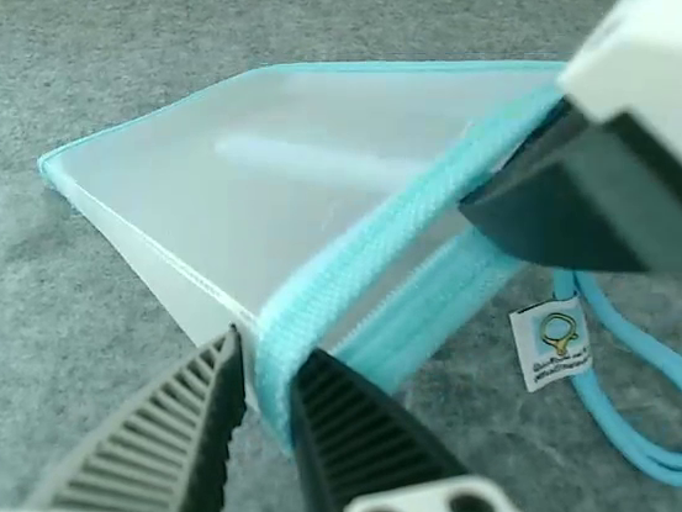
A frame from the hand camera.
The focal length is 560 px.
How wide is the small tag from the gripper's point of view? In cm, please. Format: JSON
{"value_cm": 2.8}
